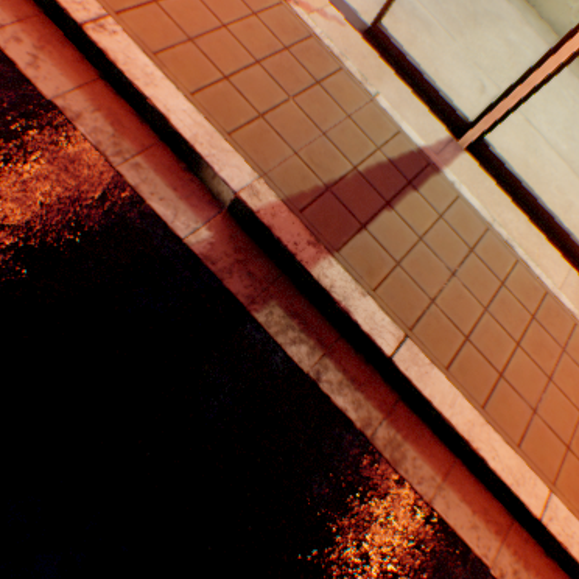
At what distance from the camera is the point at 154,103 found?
3.06 meters

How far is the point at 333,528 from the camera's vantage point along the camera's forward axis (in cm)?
271

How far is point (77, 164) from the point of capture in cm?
292

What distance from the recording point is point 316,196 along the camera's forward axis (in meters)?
3.32

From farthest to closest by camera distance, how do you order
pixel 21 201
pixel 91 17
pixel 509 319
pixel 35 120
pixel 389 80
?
pixel 389 80 → pixel 509 319 → pixel 91 17 → pixel 35 120 → pixel 21 201

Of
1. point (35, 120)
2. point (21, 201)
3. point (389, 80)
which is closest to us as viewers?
point (21, 201)

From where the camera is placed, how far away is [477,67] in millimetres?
4859

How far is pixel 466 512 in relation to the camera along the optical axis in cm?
309

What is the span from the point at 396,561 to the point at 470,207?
2626mm

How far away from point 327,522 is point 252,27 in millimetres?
3390

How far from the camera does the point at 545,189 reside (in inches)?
179

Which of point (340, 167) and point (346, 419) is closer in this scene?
point (346, 419)

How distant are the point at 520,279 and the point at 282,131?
2.16 metres

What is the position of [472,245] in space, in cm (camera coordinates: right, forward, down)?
(140, 380, -33)

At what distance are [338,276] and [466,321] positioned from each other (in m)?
1.02

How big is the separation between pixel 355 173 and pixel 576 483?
259 cm

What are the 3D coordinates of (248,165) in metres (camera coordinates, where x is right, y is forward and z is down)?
(-0.26, 3.17, -0.78)

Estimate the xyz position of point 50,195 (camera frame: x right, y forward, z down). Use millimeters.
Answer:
(-1319, 2777, -517)

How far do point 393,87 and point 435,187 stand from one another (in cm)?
96

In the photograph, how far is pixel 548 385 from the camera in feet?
11.7

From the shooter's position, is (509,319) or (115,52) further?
(509,319)

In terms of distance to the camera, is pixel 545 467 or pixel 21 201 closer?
pixel 21 201

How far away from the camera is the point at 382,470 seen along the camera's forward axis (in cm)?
297
